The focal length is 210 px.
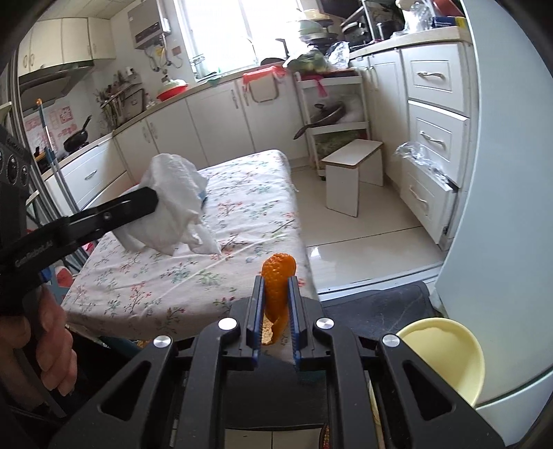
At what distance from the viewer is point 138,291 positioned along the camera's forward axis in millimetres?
250

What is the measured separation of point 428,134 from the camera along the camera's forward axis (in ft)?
1.765

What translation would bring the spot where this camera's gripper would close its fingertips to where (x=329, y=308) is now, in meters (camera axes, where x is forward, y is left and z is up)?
(0.490, -0.163, -0.203)

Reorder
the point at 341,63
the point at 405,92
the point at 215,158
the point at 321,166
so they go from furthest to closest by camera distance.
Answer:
the point at 215,158, the point at 321,166, the point at 341,63, the point at 405,92

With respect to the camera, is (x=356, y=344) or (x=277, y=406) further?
(x=277, y=406)

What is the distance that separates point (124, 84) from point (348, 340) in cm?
241.4

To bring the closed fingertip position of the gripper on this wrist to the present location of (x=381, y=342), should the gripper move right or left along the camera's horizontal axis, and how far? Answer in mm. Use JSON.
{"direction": "right", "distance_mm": 37}

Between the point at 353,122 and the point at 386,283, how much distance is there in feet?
2.965

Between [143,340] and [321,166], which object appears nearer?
[143,340]

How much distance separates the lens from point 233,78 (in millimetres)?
1085

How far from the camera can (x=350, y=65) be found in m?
0.879

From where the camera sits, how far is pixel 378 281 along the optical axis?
65.1 centimetres

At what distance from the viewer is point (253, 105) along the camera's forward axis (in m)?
1.206

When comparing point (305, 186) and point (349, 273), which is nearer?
point (349, 273)

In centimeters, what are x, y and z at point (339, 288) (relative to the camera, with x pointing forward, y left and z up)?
(67.4, -20.8, -19.1)

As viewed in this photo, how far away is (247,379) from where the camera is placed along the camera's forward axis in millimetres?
487

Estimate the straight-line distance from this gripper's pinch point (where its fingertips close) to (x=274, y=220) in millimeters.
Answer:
181

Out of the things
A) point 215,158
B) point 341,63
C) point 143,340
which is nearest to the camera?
point 143,340

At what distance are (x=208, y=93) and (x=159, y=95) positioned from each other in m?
0.479

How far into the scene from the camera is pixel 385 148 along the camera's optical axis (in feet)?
3.101

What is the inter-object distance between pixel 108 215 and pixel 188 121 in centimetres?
148.1

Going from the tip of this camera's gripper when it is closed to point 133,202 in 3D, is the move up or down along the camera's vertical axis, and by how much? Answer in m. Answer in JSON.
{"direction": "up", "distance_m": 0.055}

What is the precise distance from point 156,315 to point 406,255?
0.803 metres

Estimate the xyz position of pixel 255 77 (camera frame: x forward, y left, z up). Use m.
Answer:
(0.986, 0.123, 0.891)

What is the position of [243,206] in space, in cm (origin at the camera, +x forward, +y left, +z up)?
(36.6, 5.9, 4.4)

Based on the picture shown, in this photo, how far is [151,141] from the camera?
4.317 feet

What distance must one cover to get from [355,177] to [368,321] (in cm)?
57.0
